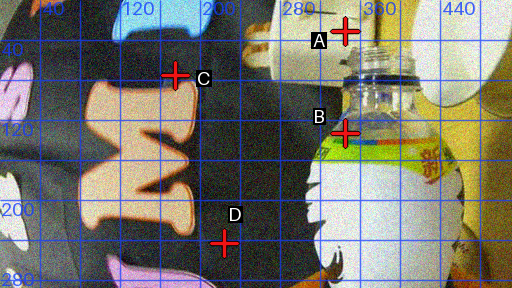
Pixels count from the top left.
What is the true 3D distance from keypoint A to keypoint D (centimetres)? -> About 51.2 centimeters
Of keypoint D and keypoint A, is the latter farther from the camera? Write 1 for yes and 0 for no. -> 0
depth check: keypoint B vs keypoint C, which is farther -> Keypoint C
